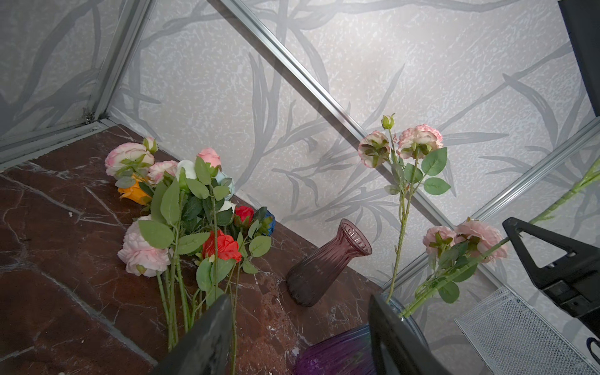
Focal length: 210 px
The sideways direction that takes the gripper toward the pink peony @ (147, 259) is left.
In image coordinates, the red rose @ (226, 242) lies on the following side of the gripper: left.
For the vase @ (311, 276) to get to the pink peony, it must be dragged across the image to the left.
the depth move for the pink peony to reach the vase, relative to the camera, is farther
